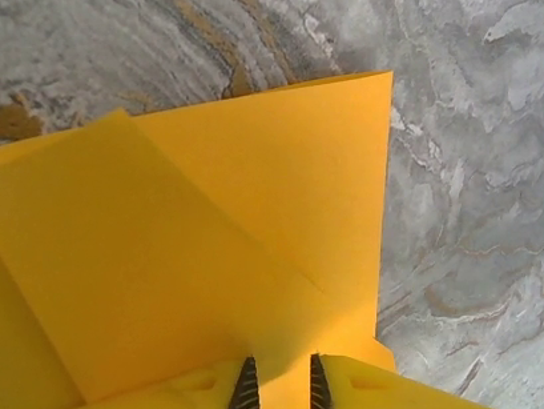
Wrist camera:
Q1. Tell me if pixel x=363, y=77 is beyond 20 centimeters from the camera. Yes or no?
A1. No

Q2. Tell me how far it is between pixel x=209, y=151 and pixel x=363, y=77. In centimeters, please.
A2. 3.2

Q3. Pixel x=161, y=144 and pixel x=322, y=232: how much farther off is the second one (centimeters)?
A3. 2.5

Q4. am i right that pixel x=430, y=77 is further from camera than pixel x=209, y=151
Yes or no?
A4. Yes

Q5. distance camera pixel x=4, y=312
In centimeters, please.
A5. 6.2

Q6. How far into the scene is pixel x=92, y=33, counting from the camera (centimeters)?
A6. 6.1

Q7. what is distance between pixel x=92, y=33 and pixel x=4, y=312
In centimeters, please.
A7. 3.5

Q8. Say how far pixel x=322, y=232 is from pixel x=161, y=144. In centimeters, please.
A8. 3.6

